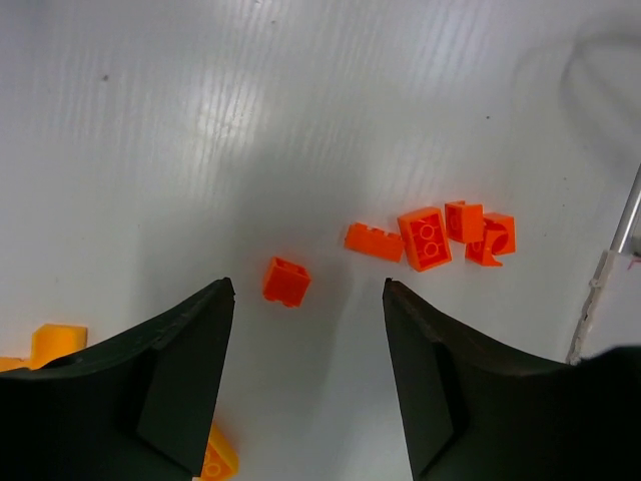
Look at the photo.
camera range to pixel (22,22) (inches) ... 5.3
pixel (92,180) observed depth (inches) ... 5.9
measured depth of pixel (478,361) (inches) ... 2.8
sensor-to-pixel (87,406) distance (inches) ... 2.4
